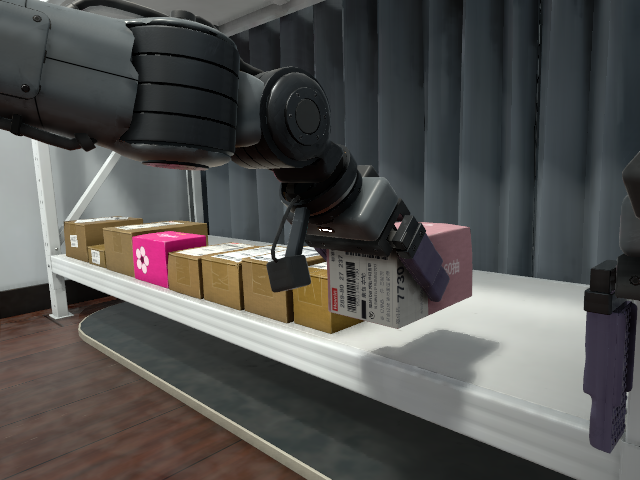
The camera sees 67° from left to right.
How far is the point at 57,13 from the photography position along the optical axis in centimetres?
25.9

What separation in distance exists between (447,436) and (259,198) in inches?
37.50

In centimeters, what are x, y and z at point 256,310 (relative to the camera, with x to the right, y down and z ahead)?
(-9.6, 10.7, 72.9)

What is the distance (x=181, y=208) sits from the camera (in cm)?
179.5

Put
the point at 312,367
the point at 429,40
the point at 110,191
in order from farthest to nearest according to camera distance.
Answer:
the point at 110,191
the point at 429,40
the point at 312,367

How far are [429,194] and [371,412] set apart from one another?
1.685 ft

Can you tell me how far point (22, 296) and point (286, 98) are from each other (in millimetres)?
1432

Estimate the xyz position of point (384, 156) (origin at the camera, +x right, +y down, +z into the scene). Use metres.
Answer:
(0.152, -0.196, 1.131)

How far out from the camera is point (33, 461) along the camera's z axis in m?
0.689

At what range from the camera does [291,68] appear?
13.17 inches

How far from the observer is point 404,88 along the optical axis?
1121 millimetres

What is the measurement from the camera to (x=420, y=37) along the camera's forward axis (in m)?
1.108

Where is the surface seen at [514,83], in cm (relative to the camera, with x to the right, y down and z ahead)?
(37.0, -29.8, 91.6)

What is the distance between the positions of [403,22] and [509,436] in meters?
0.945

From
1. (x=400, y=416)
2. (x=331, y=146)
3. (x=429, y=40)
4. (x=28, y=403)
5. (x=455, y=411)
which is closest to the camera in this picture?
(x=331, y=146)

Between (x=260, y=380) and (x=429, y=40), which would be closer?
(x=260, y=380)

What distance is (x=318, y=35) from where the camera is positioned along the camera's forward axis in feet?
4.082

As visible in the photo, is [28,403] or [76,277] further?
[76,277]

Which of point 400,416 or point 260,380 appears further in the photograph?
point 260,380

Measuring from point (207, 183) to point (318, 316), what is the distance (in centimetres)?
113.7

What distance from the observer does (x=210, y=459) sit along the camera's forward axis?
2.227 ft

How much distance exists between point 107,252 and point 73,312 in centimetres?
45.5

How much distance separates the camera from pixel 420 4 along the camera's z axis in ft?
3.599
